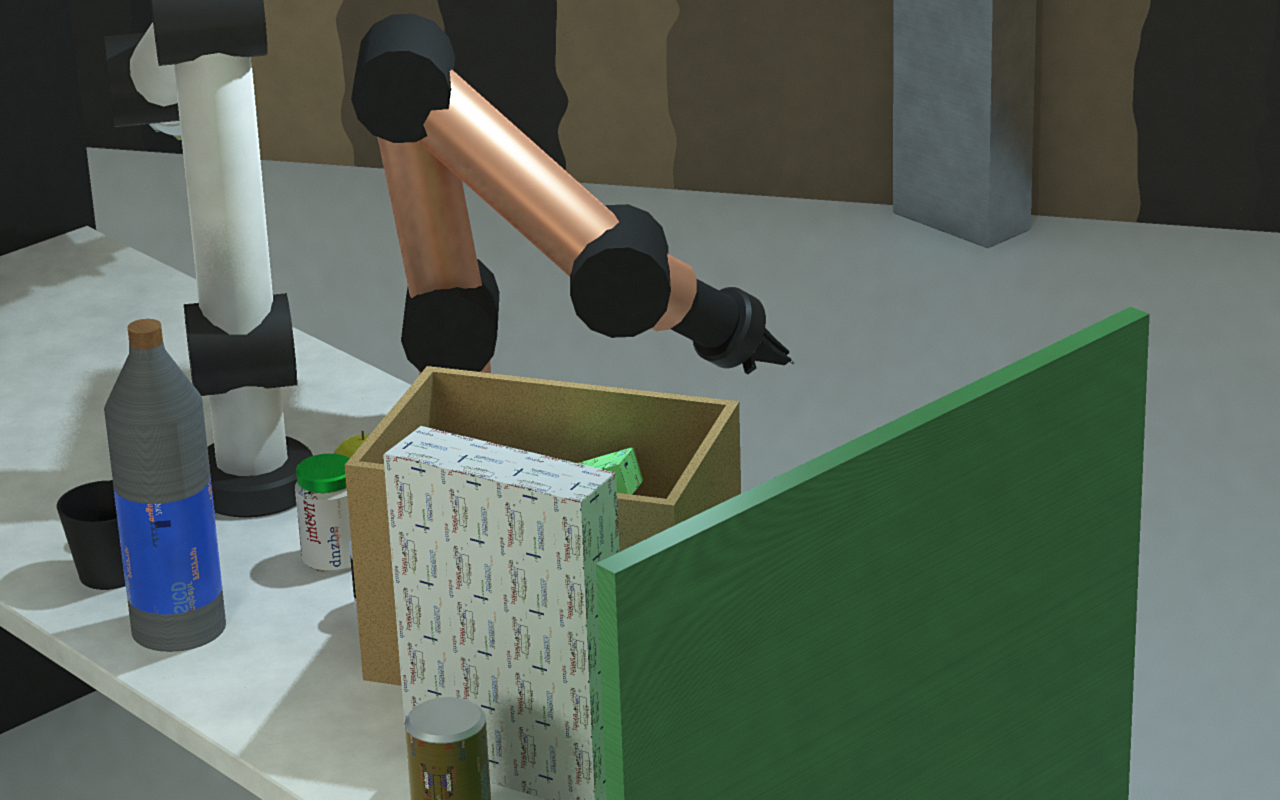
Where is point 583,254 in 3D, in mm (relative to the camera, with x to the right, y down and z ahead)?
(-53, -138, 3001)

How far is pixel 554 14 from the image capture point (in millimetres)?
5351

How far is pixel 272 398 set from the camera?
3.126 m

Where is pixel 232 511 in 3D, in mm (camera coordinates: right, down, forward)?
(-403, 110, 3138)

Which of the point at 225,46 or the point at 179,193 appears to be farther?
the point at 179,193

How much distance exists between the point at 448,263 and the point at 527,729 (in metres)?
0.620

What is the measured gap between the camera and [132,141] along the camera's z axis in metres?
5.672

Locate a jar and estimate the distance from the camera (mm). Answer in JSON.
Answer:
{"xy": [323, 512], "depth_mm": 3004}

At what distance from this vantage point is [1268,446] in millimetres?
4533

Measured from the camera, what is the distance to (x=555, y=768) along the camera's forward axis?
2.662 meters

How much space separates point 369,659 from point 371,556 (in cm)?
10.8

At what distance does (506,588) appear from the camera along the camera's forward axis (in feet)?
8.547

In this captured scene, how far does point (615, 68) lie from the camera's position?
5.367 metres

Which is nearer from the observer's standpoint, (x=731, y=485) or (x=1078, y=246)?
(x=731, y=485)

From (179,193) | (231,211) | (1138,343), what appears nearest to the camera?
(1138,343)

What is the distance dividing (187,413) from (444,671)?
0.355 meters

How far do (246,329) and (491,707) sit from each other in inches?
22.87

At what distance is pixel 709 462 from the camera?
2.773 meters

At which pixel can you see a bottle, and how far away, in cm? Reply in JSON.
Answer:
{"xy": [163, 498], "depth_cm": 284.7}
